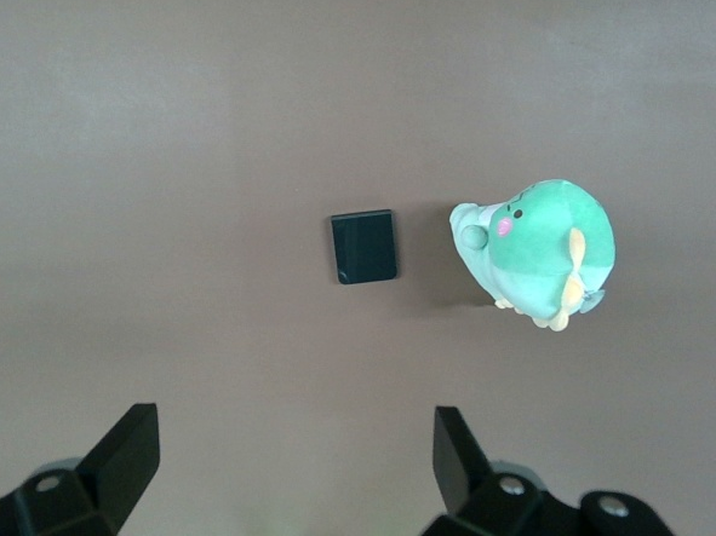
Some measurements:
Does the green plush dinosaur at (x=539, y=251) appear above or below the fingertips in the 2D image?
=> above
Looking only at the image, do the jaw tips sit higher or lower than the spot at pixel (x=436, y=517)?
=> higher
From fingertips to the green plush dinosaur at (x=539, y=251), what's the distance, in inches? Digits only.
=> 11.6
